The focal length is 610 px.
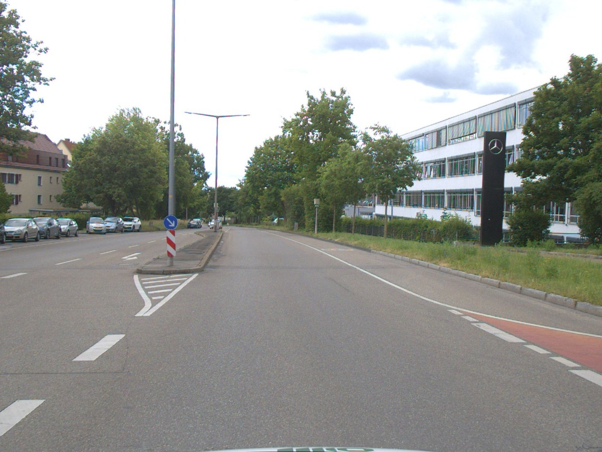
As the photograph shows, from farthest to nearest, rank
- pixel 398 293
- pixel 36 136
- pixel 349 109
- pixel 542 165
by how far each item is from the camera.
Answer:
pixel 349 109 > pixel 36 136 > pixel 542 165 > pixel 398 293

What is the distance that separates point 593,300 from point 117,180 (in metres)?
66.4

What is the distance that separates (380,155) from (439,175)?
45928 mm

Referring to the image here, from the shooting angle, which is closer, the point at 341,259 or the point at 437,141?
the point at 341,259

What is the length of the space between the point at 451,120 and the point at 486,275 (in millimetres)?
59783

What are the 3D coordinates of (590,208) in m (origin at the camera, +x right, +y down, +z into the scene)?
(13.35, -0.77, 28.15)

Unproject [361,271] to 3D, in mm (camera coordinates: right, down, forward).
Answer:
(1790, 1295, 18090)

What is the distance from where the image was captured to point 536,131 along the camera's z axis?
108 feet

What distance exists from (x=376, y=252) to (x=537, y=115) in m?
12.9

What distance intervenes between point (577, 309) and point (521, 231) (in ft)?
86.6

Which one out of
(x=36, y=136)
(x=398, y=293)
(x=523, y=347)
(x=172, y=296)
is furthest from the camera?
(x=36, y=136)

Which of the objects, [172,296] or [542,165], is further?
[542,165]

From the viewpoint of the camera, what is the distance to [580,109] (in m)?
35.3

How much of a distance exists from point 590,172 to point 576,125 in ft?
19.3

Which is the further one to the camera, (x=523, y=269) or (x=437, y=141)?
(x=437, y=141)

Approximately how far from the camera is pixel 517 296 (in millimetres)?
12659

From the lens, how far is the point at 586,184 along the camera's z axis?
2853cm

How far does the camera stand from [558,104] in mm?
33364

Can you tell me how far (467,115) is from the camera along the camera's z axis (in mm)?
67228

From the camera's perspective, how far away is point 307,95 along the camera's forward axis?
183 ft

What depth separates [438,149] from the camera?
76469 mm

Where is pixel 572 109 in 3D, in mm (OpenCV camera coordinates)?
(14694, -5990, 33004)

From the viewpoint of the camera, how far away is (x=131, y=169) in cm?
7134
